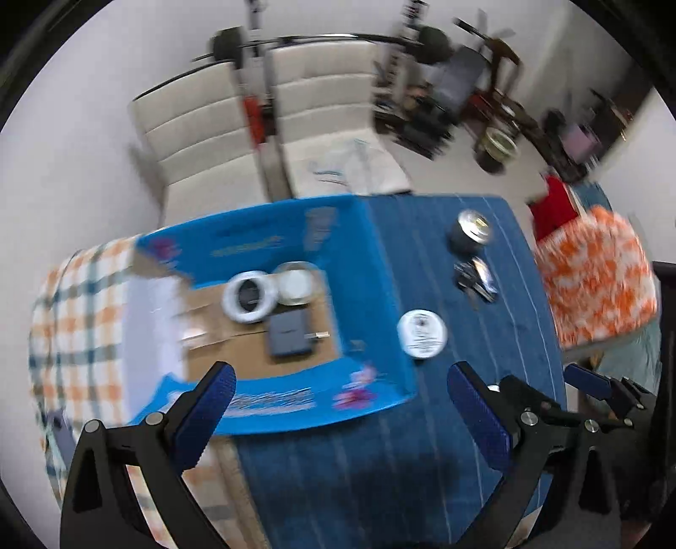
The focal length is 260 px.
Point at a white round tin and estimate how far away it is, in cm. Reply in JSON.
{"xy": [421, 335], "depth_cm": 33.8}
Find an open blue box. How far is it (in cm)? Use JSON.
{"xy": [380, 296], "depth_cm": 26.6}
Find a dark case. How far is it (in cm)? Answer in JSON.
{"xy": [290, 336], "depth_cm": 32.5}
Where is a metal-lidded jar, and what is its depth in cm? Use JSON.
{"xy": [471, 231], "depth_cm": 38.4}
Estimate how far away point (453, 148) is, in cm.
155.4
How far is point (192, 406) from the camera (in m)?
0.073
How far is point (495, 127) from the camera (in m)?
1.730
